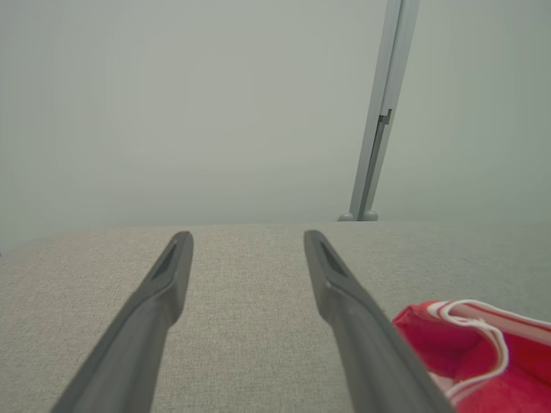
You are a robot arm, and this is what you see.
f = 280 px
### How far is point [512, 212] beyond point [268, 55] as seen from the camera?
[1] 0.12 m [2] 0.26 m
2

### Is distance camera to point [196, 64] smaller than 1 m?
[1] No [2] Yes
2

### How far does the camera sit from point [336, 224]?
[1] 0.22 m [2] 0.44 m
2

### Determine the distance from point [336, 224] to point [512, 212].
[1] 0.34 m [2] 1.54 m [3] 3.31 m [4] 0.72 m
4

